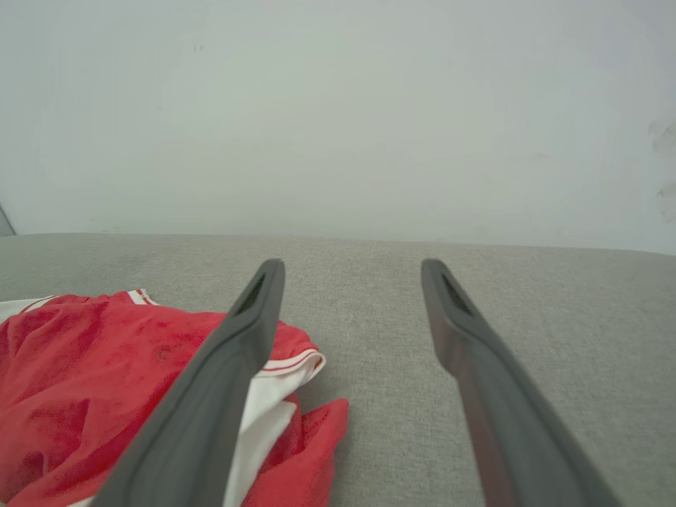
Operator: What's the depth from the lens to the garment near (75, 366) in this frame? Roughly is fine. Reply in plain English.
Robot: The garment near (75, 366) sits about 220 millimeters away.
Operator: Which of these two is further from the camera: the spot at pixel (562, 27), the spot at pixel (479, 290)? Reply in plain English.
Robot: The spot at pixel (562, 27), it's more distant.
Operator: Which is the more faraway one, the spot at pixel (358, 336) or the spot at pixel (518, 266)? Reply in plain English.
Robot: That's the spot at pixel (518, 266).
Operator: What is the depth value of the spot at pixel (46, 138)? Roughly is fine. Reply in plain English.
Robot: Approximately 714 millimeters.
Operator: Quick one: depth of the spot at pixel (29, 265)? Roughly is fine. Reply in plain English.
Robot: Looks like 437 millimeters.
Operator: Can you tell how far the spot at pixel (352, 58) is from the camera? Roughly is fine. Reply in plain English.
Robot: 518 millimeters, roughly.
